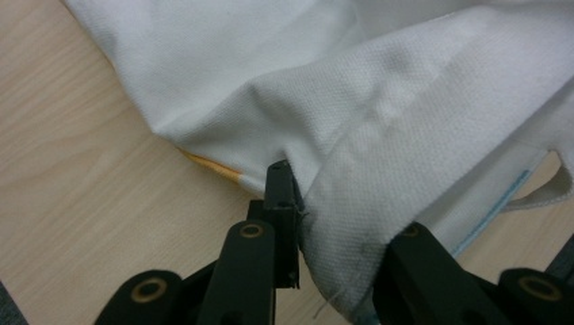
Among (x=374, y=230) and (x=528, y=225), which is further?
(x=528, y=225)

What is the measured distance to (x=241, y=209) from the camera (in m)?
0.180

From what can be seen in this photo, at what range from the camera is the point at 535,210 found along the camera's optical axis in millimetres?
188

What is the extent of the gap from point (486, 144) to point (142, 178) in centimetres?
17.8

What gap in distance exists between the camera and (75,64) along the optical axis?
199 mm

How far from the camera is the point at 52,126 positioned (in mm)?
187

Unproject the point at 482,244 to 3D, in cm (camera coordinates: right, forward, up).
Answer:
(12.2, 18.2, -5.1)

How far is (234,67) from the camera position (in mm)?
185

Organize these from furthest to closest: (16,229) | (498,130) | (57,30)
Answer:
(57,30) → (16,229) → (498,130)

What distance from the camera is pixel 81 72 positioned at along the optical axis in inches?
7.78

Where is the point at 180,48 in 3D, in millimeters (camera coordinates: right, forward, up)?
(-67, 183, 72)

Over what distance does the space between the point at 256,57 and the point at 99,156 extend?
117mm

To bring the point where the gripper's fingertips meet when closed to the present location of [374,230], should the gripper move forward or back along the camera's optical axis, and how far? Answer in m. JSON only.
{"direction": "back", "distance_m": 0.043}

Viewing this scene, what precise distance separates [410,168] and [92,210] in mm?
182

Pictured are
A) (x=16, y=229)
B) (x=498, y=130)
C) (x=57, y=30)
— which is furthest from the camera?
(x=57, y=30)

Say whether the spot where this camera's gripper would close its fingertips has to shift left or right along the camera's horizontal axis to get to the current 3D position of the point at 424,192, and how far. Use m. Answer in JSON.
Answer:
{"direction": "right", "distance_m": 0.023}

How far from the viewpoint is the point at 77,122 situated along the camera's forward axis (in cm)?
18.9

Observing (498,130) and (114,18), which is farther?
(114,18)

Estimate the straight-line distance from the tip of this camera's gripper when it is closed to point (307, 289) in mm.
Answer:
87

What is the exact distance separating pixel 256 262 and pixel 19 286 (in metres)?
0.183

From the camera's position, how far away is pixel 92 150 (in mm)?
185

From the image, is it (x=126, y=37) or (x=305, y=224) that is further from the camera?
(x=126, y=37)

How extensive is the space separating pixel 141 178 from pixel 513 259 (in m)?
0.237

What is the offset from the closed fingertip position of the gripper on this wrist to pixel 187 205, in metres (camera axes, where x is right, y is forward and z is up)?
(-0.070, 0.066, -0.018)

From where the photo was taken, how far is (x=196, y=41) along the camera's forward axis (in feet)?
0.606

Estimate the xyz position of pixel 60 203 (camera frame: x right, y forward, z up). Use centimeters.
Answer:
(-13.7, 17.5, -2.5)

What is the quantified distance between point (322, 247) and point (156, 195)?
135 mm
